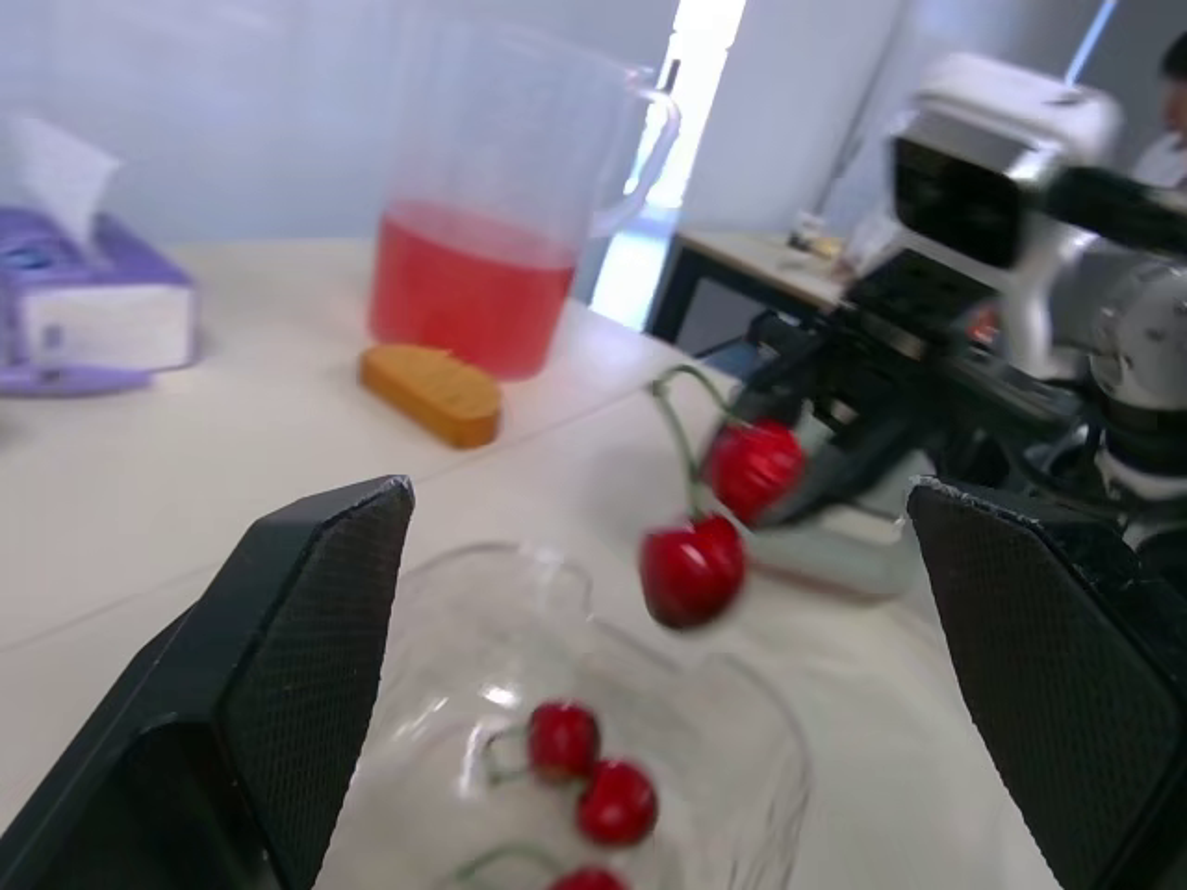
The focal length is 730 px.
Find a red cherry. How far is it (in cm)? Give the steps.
Pixel: (620, 805)
Opposite edges: (577, 802), (657, 802)
Apparent size = 657 - 577 = 80 px
True size ≈ 2.9 cm
Distance from the camera = focal length * true size / apparent size = 730 * 2.9 / 80 = 26.5 cm
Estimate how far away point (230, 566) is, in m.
0.070
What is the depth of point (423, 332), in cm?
56.6
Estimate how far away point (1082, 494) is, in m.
0.352
